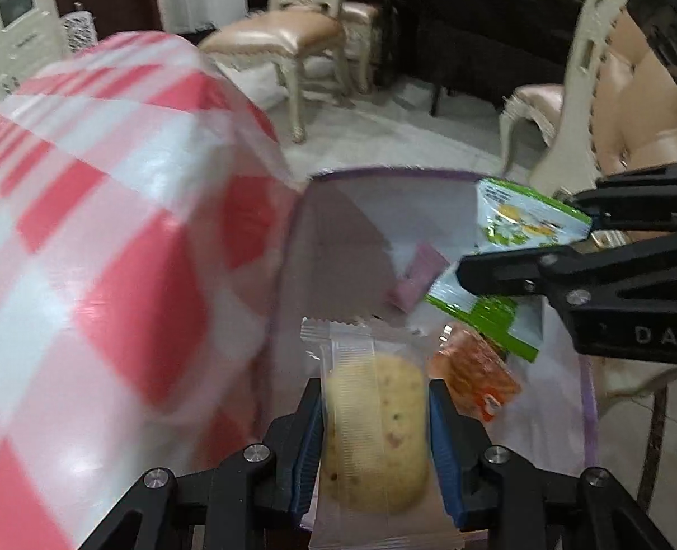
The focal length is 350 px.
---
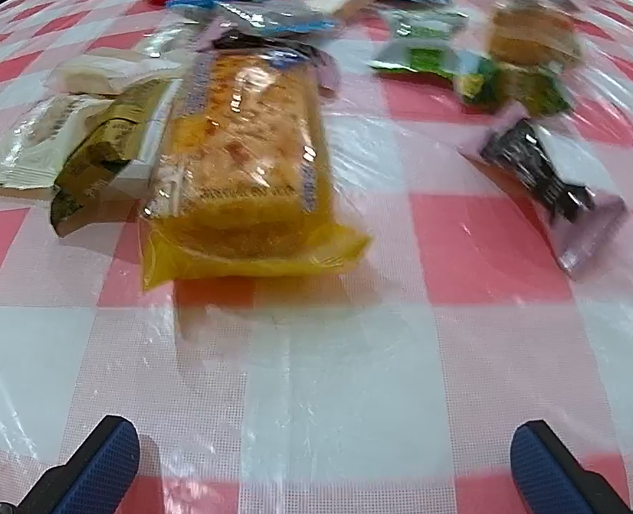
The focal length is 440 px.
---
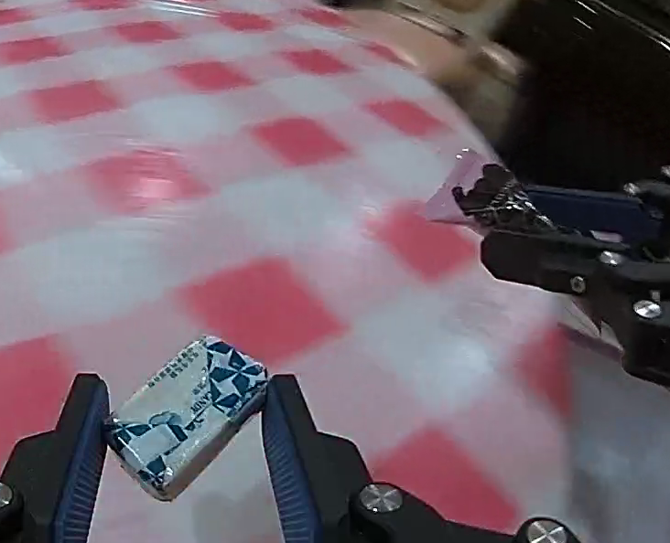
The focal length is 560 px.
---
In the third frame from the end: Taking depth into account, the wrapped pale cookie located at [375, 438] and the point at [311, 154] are 1.35 m apart.
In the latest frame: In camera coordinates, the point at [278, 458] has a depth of 0.10 m.
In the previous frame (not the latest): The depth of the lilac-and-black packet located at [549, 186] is 0.15 m.
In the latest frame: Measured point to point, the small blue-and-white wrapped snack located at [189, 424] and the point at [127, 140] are 0.26 m apart.
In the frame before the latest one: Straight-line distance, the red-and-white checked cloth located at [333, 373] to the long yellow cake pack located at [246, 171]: 0.07 m.
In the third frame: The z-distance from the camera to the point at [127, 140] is 0.32 m.
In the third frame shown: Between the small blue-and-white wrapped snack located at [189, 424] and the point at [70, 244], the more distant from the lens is the point at [70, 244].
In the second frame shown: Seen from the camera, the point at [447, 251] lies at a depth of 0.16 m.
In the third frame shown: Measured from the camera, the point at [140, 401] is 0.10 m away.
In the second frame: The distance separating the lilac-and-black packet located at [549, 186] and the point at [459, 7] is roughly 0.30 m.
